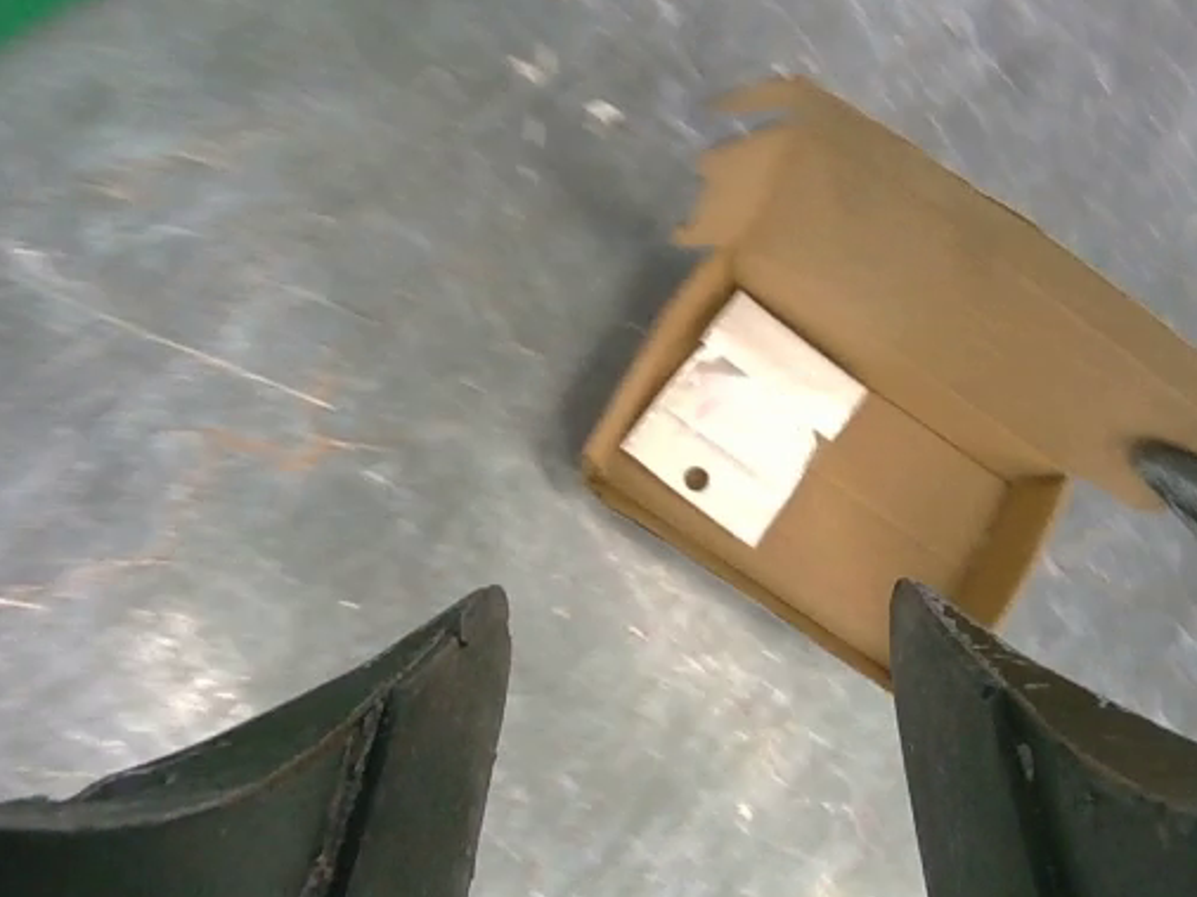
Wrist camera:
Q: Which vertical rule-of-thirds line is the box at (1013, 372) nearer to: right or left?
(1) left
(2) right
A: 2
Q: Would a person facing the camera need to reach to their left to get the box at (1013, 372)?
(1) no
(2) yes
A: 2
